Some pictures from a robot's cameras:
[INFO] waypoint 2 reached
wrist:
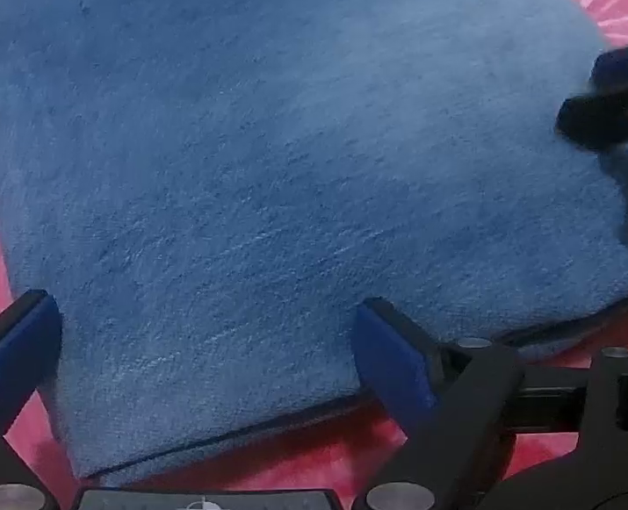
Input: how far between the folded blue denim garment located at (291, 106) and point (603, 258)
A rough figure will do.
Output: about 11 cm
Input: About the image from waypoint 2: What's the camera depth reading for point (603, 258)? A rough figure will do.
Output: about 19 cm
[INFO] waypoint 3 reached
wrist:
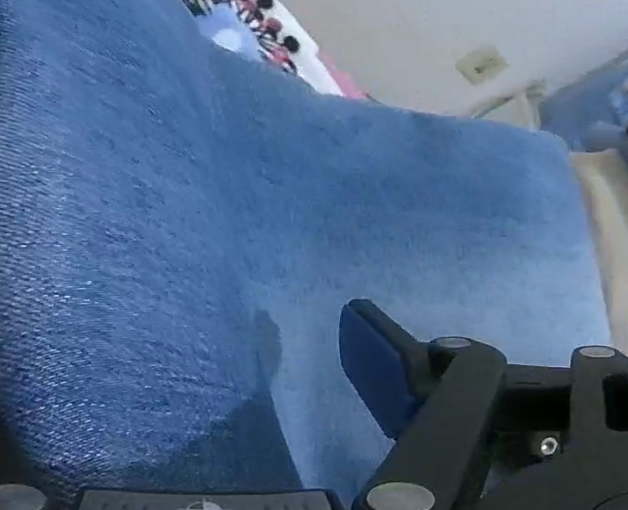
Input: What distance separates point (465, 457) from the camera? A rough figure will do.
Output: about 7 cm
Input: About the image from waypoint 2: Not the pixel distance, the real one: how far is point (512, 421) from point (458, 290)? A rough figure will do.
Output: about 8 cm
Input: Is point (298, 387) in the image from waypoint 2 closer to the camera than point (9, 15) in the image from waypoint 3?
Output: nope
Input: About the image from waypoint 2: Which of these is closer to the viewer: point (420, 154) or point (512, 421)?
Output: point (512, 421)
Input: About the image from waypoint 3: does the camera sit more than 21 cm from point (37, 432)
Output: nope
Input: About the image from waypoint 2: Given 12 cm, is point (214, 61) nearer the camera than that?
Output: nope
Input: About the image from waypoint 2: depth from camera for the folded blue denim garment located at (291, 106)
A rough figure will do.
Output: about 19 cm
